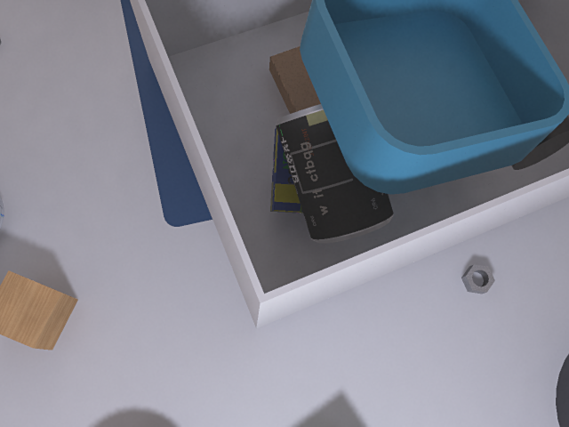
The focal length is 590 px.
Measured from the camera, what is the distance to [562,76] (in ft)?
1.390

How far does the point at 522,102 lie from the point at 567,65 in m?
0.187

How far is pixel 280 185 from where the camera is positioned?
537 millimetres

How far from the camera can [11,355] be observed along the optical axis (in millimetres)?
543

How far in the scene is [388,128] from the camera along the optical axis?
44.3cm

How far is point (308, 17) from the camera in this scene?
433mm

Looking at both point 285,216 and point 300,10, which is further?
point 300,10

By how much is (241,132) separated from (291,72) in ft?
0.260

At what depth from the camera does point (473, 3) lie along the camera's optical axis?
1.595 feet

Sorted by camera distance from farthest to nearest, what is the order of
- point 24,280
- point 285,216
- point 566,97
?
point 285,216
point 24,280
point 566,97

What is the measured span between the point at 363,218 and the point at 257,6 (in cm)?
26.6

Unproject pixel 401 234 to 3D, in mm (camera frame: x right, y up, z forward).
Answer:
(117, -21, 589)

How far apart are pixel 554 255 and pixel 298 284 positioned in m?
0.363

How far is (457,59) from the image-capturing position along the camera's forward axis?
19.11 inches

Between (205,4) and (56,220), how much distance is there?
25.2 centimetres

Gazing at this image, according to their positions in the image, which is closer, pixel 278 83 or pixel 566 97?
pixel 566 97

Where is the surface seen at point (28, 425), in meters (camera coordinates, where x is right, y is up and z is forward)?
(-0.225, -0.187, 0.529)

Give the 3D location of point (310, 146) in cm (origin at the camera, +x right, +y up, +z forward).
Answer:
(2.1, 5.3, 46.6)

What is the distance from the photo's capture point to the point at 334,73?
41.0 centimetres

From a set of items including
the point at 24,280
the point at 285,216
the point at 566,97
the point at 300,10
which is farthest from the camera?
the point at 300,10

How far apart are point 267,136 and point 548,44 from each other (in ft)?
1.035

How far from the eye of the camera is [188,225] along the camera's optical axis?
0.583 meters
